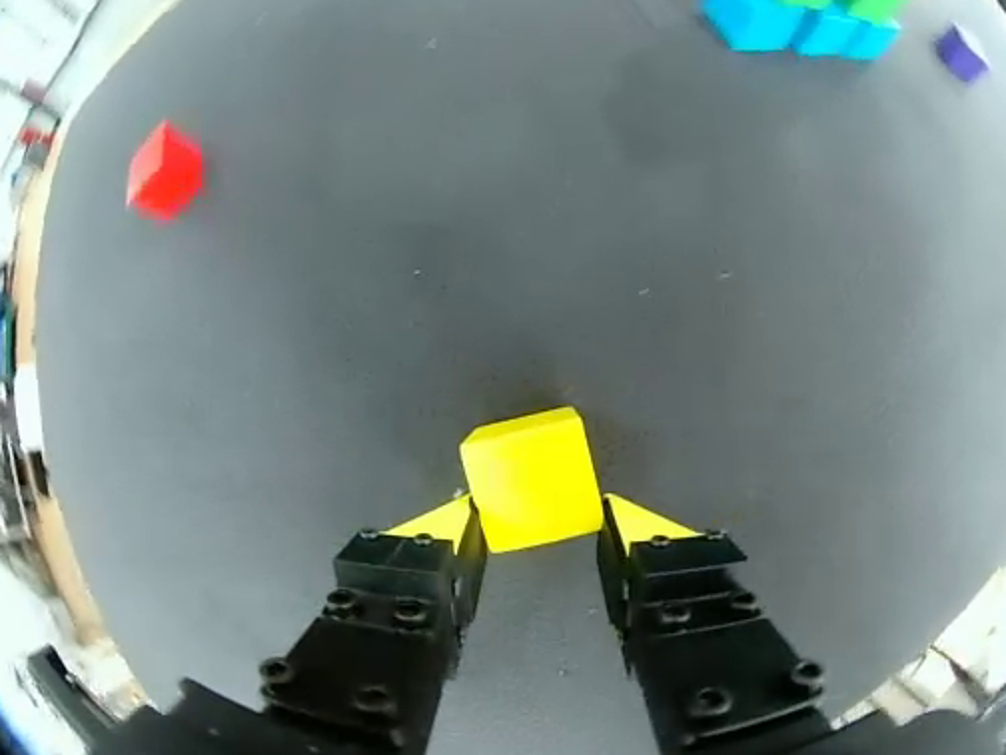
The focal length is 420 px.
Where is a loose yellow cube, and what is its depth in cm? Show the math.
Position in the image: (525, 478)
Edges: (470, 495), (593, 467)
Apparent size = sqrt((593 - 470)**2 + (495 - 467)**2) = 126 px
Physical size ~ 3.0 cm
Depth = focal length * physical size / apparent size = 420 * 3.0 / 126 = 10.0 cm
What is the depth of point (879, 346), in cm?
12.2
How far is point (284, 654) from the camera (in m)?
0.117
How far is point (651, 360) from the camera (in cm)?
12.5
